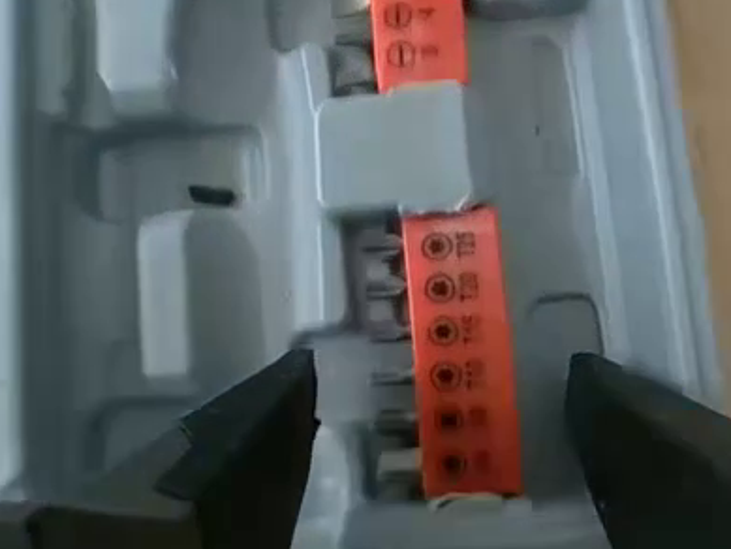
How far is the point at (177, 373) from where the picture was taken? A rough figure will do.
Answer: 0.11 meters
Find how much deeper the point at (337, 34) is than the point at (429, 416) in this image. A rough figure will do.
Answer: 0.02 meters
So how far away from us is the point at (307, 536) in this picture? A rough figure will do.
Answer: 0.10 meters
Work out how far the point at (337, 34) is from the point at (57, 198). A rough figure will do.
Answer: 0.06 meters
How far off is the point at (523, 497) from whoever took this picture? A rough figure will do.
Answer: 0.10 meters
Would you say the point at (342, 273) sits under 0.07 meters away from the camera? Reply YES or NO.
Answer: NO
